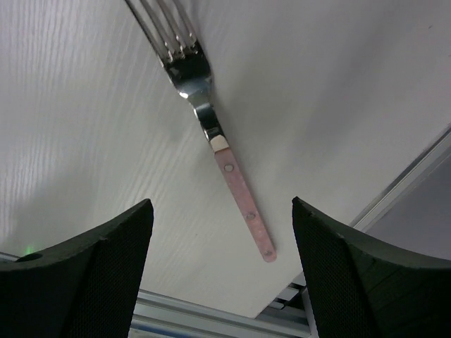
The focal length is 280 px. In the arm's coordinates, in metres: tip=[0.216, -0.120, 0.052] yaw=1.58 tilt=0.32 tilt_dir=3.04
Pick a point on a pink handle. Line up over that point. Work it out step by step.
Pink handle: pixel (224, 156)
Spot straight below the gripper: (218, 172)
Offset right in the image ≈ 0.004 m
Offset up in the image ≈ 0.012 m
Image right, in the arm's axes = (cos(yaw), sin(yaw)) = (cos(1.58), sin(1.58)) = (-0.009, 1.000)
Image up, in the arm's axes = (-sin(yaw), cos(yaw)) = (-1.000, -0.009)
Move = offset right × image right + offset up × image up = 0.004 × (-0.009, 1.000) + 0.012 × (-1.000, -0.009) = (-0.012, 0.004) m
Goal = tip + move = (0.216, -0.120) + (-0.012, 0.004) = (0.204, -0.116) m
Length of the move = √((-0.012)² + 0.004²) = 0.013 m
Lined up before moving (within 0.02 m)? 0.013 < 0.02, so yes
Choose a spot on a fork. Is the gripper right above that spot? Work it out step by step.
Fork: pixel (176, 45)
Spot straight below the gripper: (218, 172)
Offset right in the image ≈ -0.020 m
Offset up in the image ≈ 0.076 m
Image right, in the arm's axes = (cos(yaw), sin(yaw)) = (cos(1.58), sin(1.58)) = (-0.009, 1.000)
Image up, in the arm's axes = (-sin(yaw), cos(yaw)) = (-1.000, -0.009)
Move = offset right × image right + offset up × image up = -0.020 × (-0.009, 1.000) + 0.076 × (-1.000, -0.009) = (-0.076, -0.021) m
Goal = tip + move = (0.216, -0.120) + (-0.076, -0.021) = (0.140, -0.141) m
Length of the move = √((-0.076)² + (-0.021)²) = 0.079 m
Lined up (within 0.02 m)? 0.079 ≥ 0.02, so no
